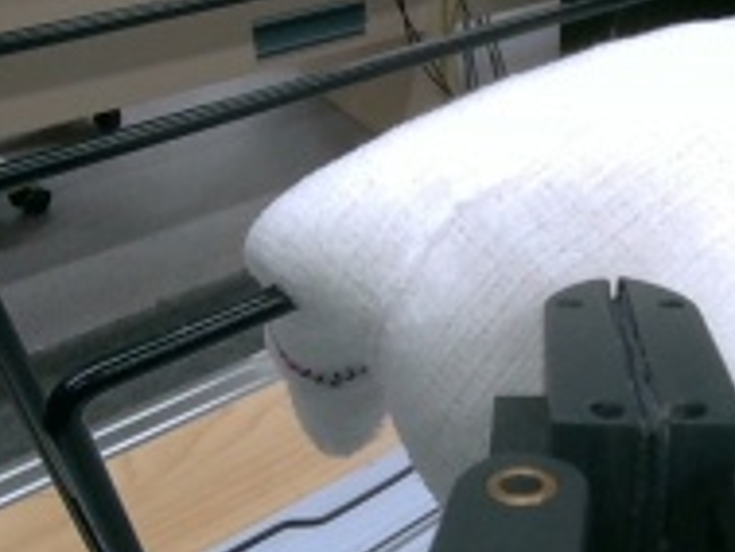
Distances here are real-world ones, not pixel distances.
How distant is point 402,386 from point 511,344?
1.7cm

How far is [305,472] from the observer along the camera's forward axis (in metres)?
0.448

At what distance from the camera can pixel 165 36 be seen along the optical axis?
1390 millimetres

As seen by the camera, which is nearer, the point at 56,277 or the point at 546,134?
the point at 546,134

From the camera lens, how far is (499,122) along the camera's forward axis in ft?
0.406

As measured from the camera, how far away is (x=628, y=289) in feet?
0.329

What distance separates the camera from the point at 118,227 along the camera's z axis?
5.632ft

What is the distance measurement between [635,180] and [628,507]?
52 millimetres

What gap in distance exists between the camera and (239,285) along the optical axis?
1568 millimetres

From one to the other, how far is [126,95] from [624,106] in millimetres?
1363

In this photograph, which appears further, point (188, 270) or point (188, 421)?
point (188, 270)

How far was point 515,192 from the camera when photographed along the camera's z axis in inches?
4.38

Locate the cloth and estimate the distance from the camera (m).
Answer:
(635,169), 0.113 m

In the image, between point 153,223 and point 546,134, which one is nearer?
point 546,134

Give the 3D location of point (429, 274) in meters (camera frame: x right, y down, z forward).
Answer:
(0.008, 0.000, 0.110)

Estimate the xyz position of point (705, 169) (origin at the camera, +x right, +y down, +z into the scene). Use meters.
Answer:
(0.051, -0.016, 0.122)

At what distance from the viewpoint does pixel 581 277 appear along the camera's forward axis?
0.110 m

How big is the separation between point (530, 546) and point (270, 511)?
15.18 inches
